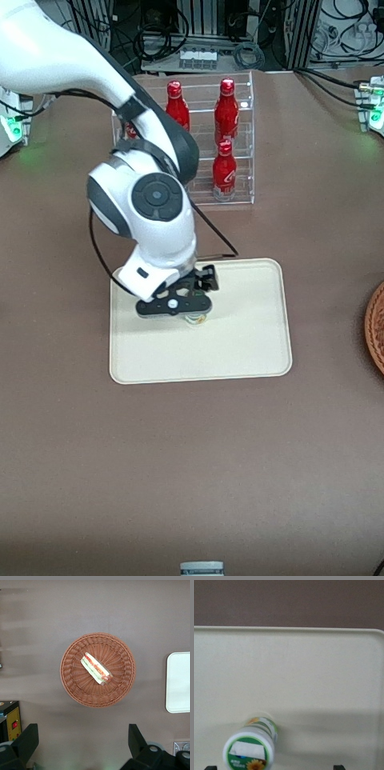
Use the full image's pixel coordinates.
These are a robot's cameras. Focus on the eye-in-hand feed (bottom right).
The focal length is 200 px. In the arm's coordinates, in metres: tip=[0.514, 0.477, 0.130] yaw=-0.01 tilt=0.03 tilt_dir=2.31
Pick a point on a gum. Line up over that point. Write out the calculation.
Gum: at (250, 752)
Where the gripper would land: (284, 725)
Offset right in the image ≈ -0.024 m
Offset up in the image ≈ 0.006 m, after correcting for the viewing angle (in raw pixels, the point is below the landing spot)
Image right, in the arm's axes = (cos(yaw), sin(yaw)) = (cos(-0.01), sin(-0.01)) = (1.000, -0.010)
Image up, in the arm's axes = (-sin(yaw), cos(yaw)) = (0.010, 1.000)
Move = offset right * image right + offset up * image up = -0.024 * (1.000, -0.010) + 0.006 * (0.010, 1.000) = (-0.024, 0.006) m
Target = tip + move = (0.514, 0.477) + (-0.024, 0.006) = (0.490, 0.483) m
Length of the move = sqrt((-0.024)^2 + 0.006^2) = 0.025 m
Lined up before moving (within 0.02 m)? 0.025 >= 0.02, so no
